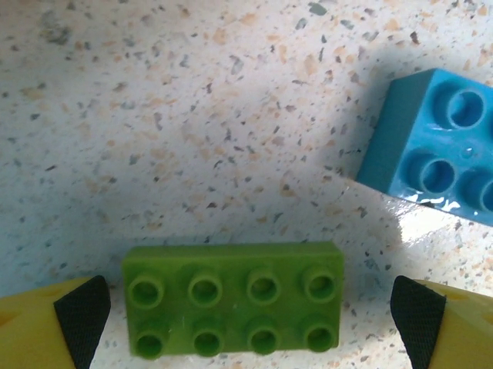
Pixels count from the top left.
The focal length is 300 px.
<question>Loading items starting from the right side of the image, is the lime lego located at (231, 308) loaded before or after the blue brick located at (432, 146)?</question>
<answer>After</answer>
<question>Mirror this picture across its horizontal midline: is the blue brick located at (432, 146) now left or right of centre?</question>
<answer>Right</answer>
